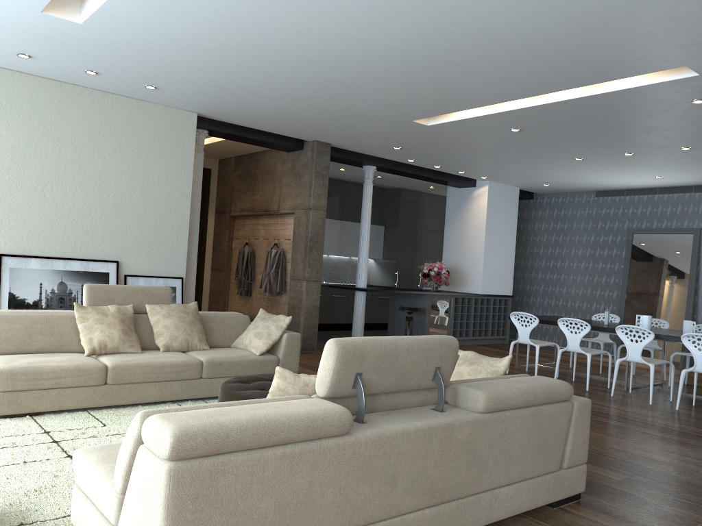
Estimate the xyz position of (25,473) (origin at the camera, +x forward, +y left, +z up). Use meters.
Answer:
(3.25, 1.74, -1.13)

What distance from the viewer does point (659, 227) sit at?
10.4 meters

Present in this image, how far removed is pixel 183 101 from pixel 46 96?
4.55 ft

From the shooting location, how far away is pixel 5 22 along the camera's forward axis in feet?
15.9

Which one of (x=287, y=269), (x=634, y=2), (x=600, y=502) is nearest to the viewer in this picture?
(x=600, y=502)

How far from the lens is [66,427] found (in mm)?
4161

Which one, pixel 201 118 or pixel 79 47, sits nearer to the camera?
pixel 79 47

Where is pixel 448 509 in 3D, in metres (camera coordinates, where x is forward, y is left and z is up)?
(2.75, -0.44, -1.12)

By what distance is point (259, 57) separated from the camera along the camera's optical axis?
522 cm

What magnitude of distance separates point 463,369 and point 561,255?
339 inches

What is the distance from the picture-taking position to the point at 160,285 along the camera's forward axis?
715 centimetres

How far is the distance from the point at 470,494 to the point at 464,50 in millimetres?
3338

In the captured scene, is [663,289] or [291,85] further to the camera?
[663,289]

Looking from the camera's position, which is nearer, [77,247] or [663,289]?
[77,247]

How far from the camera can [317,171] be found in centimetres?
855

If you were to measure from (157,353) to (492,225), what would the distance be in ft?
24.2

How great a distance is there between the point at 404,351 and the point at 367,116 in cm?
472

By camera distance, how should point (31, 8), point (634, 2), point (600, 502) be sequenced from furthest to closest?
point (31, 8)
point (634, 2)
point (600, 502)

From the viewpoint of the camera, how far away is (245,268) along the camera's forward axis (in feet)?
32.3

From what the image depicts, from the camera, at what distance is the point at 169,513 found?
75.4 inches

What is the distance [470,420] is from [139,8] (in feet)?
11.9

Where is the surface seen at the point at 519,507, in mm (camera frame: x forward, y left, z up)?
(3098, -858, -1249)

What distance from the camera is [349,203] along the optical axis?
12.4m
